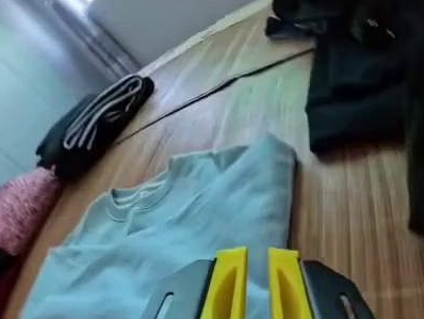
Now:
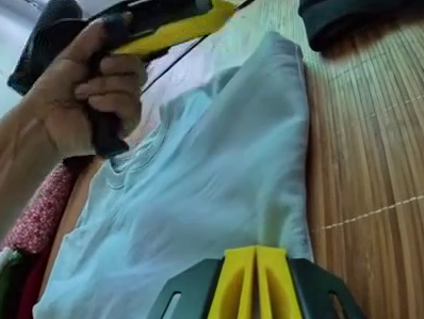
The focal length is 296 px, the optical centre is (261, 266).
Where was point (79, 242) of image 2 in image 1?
[71, 261]
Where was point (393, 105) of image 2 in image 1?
[362, 220]
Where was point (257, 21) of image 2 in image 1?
[266, 98]
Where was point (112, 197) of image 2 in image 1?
[111, 228]
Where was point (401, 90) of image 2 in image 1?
[370, 209]
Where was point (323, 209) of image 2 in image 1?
hidden
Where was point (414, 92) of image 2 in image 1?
[379, 213]
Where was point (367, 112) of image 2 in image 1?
[343, 221]
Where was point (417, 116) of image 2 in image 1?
[376, 234]
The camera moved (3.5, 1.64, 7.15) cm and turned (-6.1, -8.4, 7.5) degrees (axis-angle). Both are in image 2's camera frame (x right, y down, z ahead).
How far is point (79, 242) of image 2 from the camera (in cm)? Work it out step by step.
Match in image 1: (71, 261)
Lens distortion: too large to triangulate
Depth by eye ~ 42.4 cm
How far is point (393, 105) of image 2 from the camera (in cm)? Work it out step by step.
Match in image 1: (362, 220)
Lens distortion: too large to triangulate
Depth by eye ~ 14.4 cm
